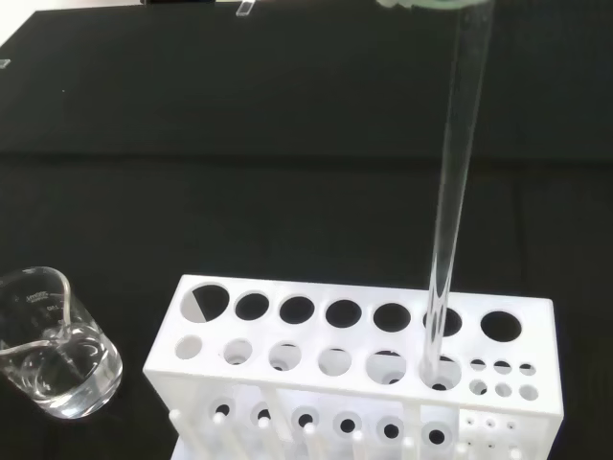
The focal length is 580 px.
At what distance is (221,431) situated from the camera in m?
0.348

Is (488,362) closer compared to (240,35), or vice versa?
(488,362)

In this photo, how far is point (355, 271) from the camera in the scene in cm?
48.0

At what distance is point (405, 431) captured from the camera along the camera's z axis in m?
0.344

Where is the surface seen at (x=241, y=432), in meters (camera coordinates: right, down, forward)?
(-0.045, 0.136, 0.395)

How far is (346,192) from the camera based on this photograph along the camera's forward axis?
0.546 metres

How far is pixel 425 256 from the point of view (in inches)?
18.92

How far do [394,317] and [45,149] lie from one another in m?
0.479

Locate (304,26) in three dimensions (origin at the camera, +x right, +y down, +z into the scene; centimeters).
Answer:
(-0.7, -27.0, 77.6)

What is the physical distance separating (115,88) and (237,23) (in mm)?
194

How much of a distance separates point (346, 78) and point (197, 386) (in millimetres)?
429

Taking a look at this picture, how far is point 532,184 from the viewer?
1.706 ft

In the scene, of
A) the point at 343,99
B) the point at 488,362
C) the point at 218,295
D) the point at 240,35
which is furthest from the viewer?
the point at 240,35

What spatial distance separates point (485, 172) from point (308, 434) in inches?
12.22

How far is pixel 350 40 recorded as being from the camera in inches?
28.89

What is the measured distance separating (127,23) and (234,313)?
642mm

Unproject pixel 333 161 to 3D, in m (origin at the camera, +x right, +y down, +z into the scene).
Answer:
(0.024, -0.069, 0.578)

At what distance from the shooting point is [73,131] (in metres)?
0.678

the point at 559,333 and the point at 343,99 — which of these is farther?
the point at 343,99

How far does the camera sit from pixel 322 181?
561mm

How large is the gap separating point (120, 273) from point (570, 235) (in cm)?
37.9

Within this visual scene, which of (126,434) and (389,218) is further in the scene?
(389,218)

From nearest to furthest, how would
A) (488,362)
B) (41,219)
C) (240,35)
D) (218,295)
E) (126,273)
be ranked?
(488,362), (218,295), (126,273), (41,219), (240,35)
